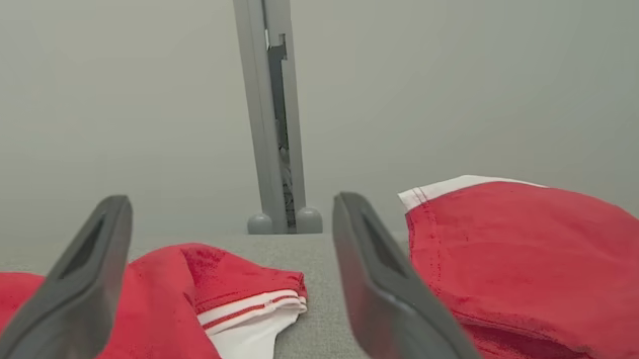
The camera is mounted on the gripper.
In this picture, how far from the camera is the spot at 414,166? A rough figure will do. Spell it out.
seventy-three centimetres
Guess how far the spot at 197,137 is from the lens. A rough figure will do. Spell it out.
seventy centimetres
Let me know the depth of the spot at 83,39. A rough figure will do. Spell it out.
sixty-three centimetres
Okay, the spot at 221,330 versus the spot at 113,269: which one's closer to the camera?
the spot at 113,269
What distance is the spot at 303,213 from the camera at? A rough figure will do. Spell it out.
seventy-seven centimetres
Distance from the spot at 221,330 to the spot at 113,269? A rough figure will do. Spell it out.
twenty-five centimetres
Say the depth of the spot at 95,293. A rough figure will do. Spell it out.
eight centimetres
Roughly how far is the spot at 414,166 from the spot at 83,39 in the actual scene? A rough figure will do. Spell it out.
forty-nine centimetres
